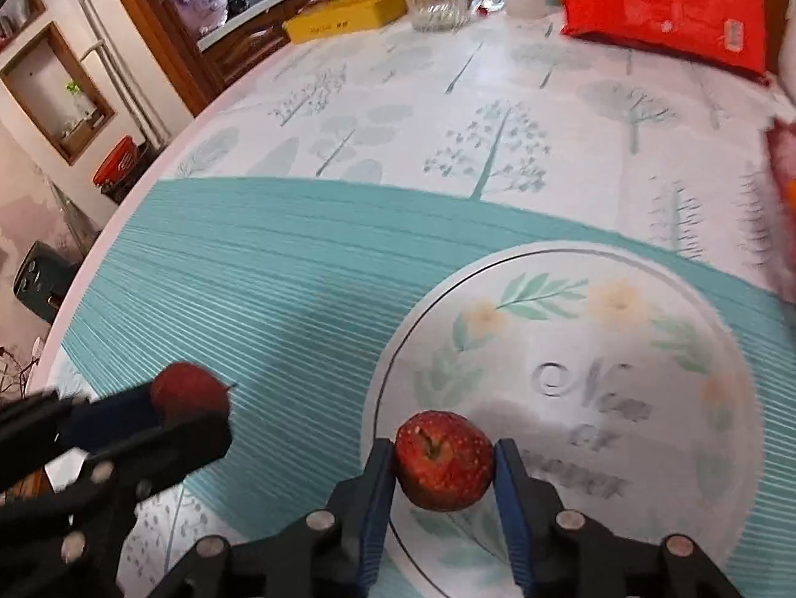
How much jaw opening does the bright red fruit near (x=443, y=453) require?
about 2.9 cm
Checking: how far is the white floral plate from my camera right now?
about 17.2 cm
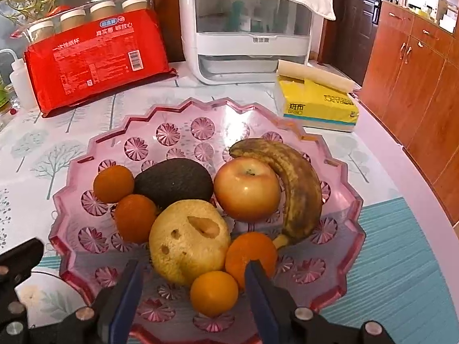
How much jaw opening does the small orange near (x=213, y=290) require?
about 3.4 cm
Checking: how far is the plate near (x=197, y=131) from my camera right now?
about 29.6 cm
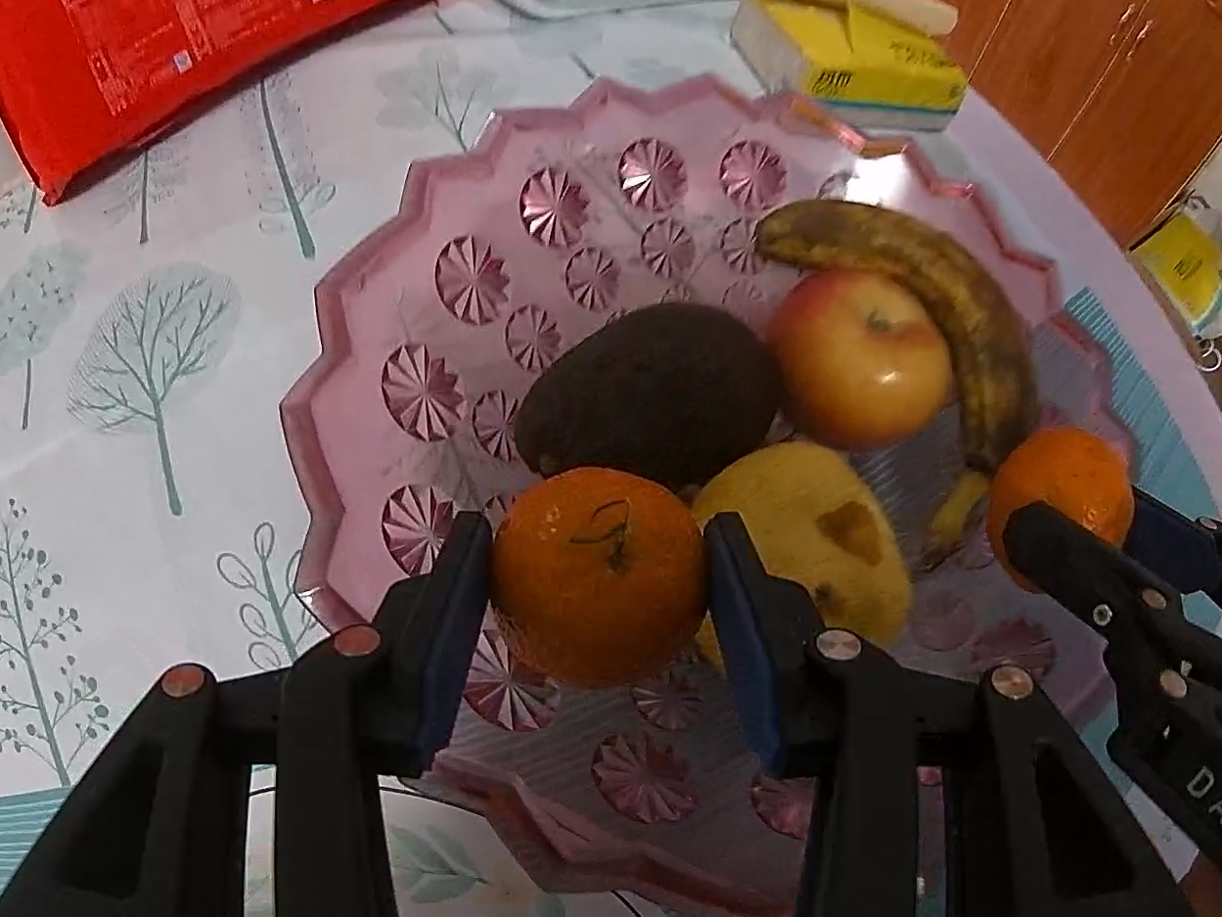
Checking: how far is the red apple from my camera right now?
about 17.3 cm
